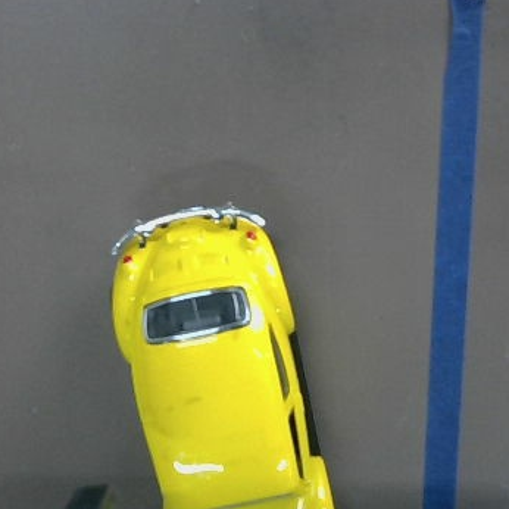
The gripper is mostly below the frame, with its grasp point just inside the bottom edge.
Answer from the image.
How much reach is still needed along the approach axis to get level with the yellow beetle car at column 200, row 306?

Approximately 0.010 m.

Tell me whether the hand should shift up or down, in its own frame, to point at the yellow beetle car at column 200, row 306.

Up.

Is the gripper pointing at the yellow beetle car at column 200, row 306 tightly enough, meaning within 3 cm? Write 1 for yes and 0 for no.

0

